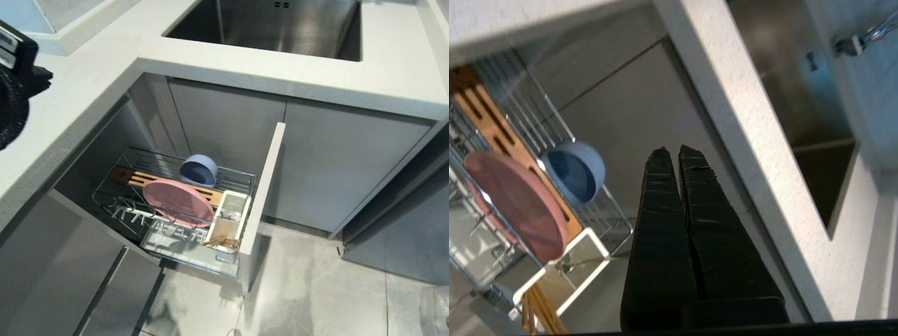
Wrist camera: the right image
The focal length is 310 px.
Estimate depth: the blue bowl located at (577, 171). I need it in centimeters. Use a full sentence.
The range from the camera to the blue bowl located at (577, 171) is 49.7 cm.
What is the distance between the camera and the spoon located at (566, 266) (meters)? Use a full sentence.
The camera sees the spoon located at (566, 266) at a depth of 0.454 m.
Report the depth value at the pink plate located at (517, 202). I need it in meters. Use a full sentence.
Seen from the camera, the pink plate located at (517, 202) lies at a depth of 0.416 m.
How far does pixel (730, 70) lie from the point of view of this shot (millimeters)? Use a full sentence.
In this image, the depth of pixel (730, 70) is roughly 416 mm.
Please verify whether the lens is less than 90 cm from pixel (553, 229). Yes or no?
yes
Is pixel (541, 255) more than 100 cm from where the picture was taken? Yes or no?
no
